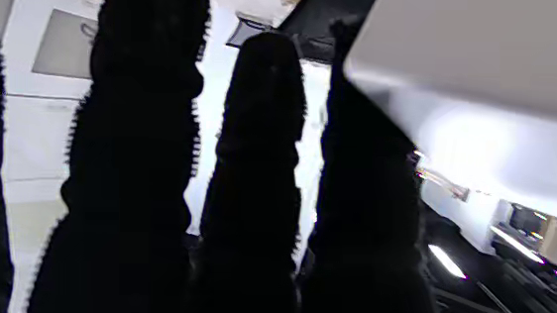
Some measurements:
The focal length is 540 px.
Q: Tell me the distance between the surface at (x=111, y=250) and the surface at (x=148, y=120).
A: 21 millimeters
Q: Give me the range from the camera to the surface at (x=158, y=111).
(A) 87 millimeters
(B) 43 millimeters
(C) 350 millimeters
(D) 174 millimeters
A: A
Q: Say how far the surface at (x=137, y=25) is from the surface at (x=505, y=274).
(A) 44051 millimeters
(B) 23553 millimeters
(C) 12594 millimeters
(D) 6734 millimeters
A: D
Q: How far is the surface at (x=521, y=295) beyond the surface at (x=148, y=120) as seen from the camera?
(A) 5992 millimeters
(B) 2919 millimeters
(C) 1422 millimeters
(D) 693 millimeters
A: A
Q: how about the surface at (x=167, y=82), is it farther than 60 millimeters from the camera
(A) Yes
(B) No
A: A
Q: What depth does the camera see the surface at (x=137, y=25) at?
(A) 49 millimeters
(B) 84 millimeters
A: B
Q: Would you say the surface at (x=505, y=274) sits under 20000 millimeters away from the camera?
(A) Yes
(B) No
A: A
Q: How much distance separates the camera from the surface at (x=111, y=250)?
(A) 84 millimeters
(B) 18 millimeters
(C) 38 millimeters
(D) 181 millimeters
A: A
